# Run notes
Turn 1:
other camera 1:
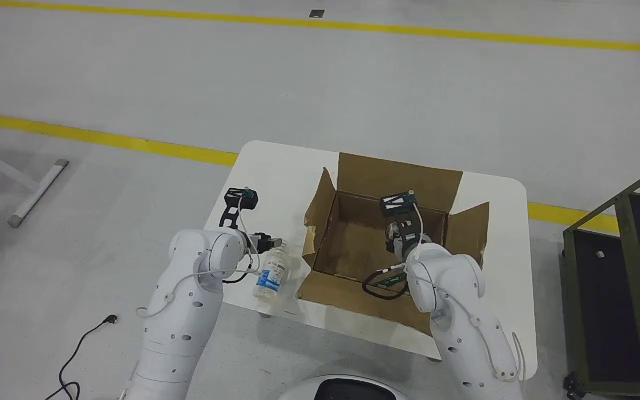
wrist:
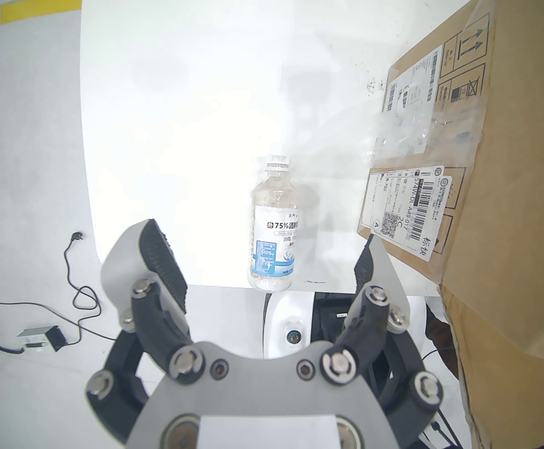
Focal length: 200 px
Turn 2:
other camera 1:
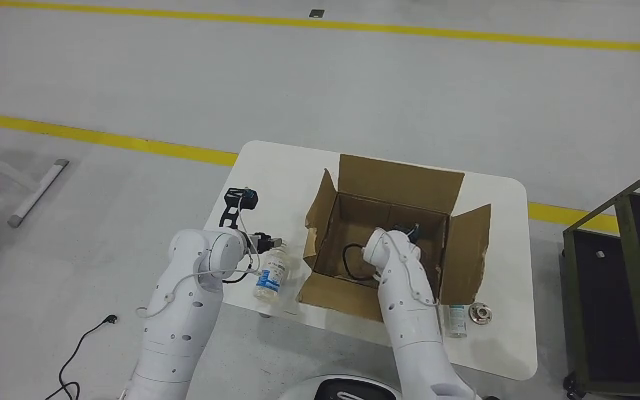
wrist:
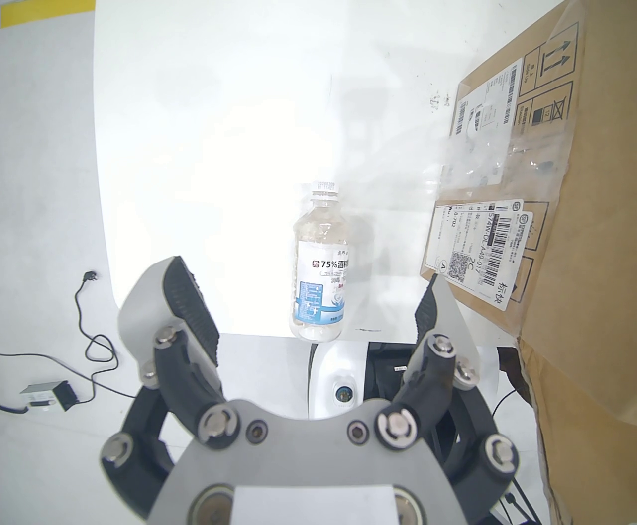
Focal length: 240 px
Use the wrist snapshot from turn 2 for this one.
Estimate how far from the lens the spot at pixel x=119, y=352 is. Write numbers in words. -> one hundred four centimetres
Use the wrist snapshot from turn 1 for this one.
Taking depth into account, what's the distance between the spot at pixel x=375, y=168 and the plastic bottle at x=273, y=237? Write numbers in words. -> seventeen centimetres
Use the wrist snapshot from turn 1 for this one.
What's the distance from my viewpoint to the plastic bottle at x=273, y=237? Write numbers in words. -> twenty-five centimetres
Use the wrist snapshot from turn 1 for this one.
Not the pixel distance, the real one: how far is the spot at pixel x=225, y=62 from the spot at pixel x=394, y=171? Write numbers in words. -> twenty-six centimetres
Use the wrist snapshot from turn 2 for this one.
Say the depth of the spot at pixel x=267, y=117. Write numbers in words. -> twenty-seven centimetres
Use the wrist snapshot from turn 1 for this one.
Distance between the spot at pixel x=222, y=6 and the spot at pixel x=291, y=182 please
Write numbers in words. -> twenty-five centimetres
